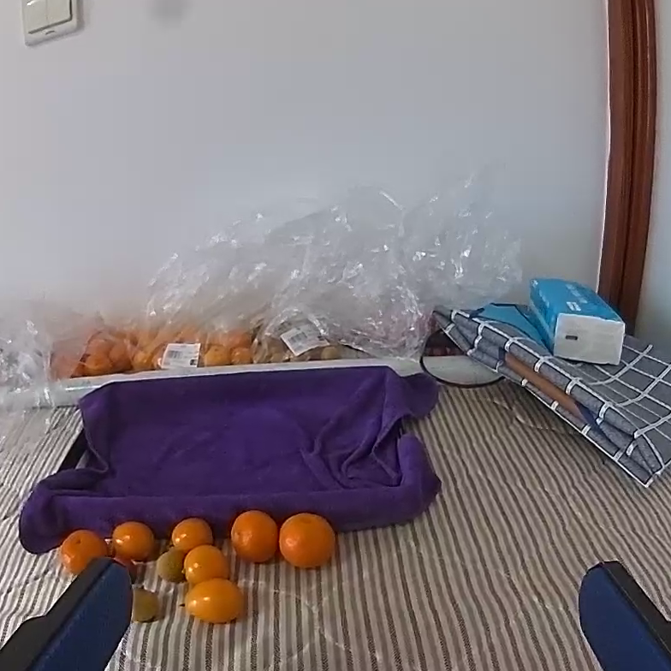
[request] how wide is the big orange at pixel column 305, row 537, more than 20 mm? Return a boolean.
[reply] True
[request] I'm trying to figure out if the big orange at pixel column 305, row 537 or the grey checked cloth at pixel column 647, row 406 is closer to the camera. Which? Tell me briefly.
[reply] the big orange
